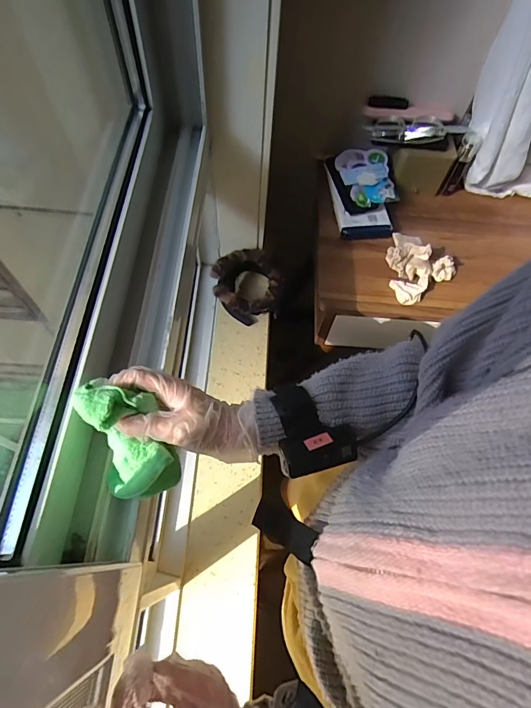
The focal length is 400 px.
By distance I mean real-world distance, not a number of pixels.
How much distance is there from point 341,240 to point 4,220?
0.993 meters

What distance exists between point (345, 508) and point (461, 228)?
33.27 inches

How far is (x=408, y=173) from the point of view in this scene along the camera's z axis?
0.889 m

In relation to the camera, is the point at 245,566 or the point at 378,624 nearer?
the point at 378,624

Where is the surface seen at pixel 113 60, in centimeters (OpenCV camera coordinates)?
(-19.4, -37.5, 51.0)

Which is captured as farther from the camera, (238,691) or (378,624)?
(238,691)

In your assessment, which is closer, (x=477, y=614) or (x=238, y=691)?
(x=477, y=614)

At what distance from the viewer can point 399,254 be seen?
805 millimetres

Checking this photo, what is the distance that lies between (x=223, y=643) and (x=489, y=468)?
626 millimetres

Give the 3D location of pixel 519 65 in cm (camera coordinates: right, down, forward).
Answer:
(46.6, -53.0, 73.1)

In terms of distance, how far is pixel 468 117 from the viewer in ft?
2.833

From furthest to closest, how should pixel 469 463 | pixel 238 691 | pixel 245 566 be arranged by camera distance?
pixel 245 566
pixel 238 691
pixel 469 463

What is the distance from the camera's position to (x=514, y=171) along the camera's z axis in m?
0.856

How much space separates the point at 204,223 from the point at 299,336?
62.6cm

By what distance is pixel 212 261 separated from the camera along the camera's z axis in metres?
0.950

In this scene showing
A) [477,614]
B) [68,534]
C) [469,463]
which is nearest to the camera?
[477,614]

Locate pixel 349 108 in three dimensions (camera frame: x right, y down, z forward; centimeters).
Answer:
(18.5, -54.5, 88.4)

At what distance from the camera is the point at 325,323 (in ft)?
2.750

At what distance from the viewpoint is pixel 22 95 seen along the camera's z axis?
67.0cm

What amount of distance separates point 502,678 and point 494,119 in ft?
3.205

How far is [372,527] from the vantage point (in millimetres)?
233

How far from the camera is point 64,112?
2.222 ft

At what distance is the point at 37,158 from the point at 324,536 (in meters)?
0.853
